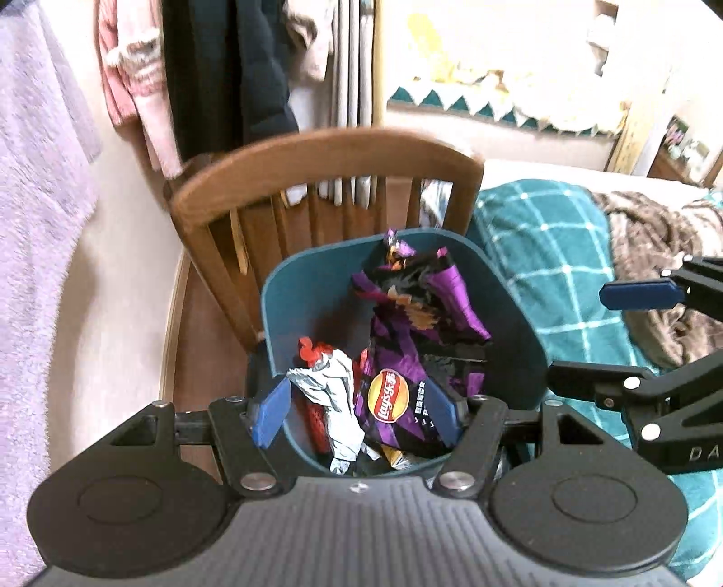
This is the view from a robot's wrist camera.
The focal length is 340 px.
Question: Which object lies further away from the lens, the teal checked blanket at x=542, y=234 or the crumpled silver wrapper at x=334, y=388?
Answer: The teal checked blanket

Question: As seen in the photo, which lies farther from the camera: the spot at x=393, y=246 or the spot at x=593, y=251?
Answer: The spot at x=593, y=251

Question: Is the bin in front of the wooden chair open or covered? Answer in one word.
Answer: Open

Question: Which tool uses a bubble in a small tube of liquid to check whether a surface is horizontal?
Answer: A spirit level

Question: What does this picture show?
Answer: A gripper is held over a bin of discarded wrappers in front of a wooden chair, with hanging clothes and a bed in the background.

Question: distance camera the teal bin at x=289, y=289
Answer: 32.6cm

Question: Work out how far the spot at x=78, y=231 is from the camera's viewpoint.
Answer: 35.4cm

